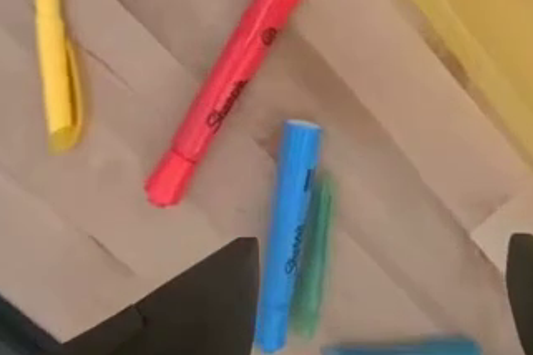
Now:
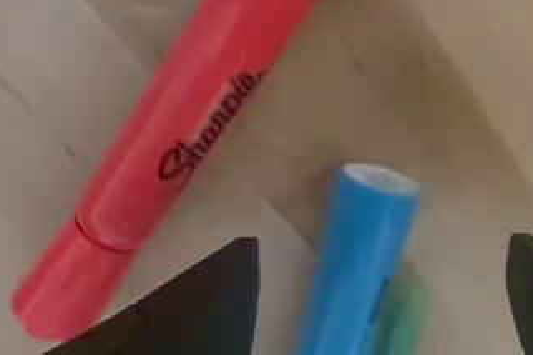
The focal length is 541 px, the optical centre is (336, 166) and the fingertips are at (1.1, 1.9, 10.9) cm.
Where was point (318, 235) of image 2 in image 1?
[277, 153]
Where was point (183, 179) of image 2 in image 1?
[217, 126]
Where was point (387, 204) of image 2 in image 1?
[307, 132]
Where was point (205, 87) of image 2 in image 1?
[224, 86]
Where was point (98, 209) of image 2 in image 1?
[182, 141]
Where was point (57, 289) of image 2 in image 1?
[166, 178]
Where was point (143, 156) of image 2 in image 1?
[200, 116]
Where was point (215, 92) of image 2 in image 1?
[227, 88]
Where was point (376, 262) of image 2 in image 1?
[303, 160]
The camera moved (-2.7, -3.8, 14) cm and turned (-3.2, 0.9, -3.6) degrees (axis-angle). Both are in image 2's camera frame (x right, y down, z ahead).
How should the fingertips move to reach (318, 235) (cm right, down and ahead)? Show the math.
In image 1: (277, 153)
Lens distortion: small
Without the rotation = (277, 153) rotated by (3.2, -0.9, 3.6) degrees = (270, 119)
Shift in y = 119 − 235 = -116 px
Pixels from centre = 119 − 166 = -47 px
Depth = (focal length × move down − pixels from centre × move ahead) ÷ shift = (541 × (-3.8) − (-47) × 14) ÷ (-116) = (-2055.8 − (-658)) ÷ (-116) = -1397.8 ÷ (-116) = 12.0 cm
Right of the camera = (x − centre x) × depth ÷ focal length = (318 − 336) × 12.0 ÷ 541 = -0.4 cm
Down from the camera = (y − centre y) × depth ÷ focal length = (235 − 166) × 12.0 ÷ 541 = 1.5 cm
Offset = (right, down, depth) − fingertips = (-0.4, 1.5, 12.0) − (1.1, 1.9, 10.9) = (-1.5, -0.4, 1.1) cm
Between the fingers? maybe
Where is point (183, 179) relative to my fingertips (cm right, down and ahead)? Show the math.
In image 1: (217, 126)
Lens distortion: small
Without the rotation = (217, 126) rotated by (3.2, -0.9, 3.6) degrees = (211, 88)
Shift in y = 88 − 179 = -91 px
Pixels from centre = 88 − 166 = -78 px
Depth = (focal length × move down − pixels from centre × move ahead) ÷ shift = (541 × (-3.8) − (-78) × 14) ÷ (-91) = (-2055.8 − (-1092)) ÷ (-91) = -963.8 ÷ (-91) = 10.6 cm
Right of the camera = (x − centre x) × depth ÷ focal length = (183 − 336) × 10.6 ÷ 541 = -3.0 cm
Down from the camera = (y − centre y) × depth ÷ focal length = (179 − 166) × 10.6 ÷ 541 = 0.3 cm
Offset = (right, down, depth) − fingertips = (-3.0, 0.3, 10.6) − (1.1, 1.9, 10.9) = (-4.1, -1.6, -0.3) cm
Between the fingers? maybe
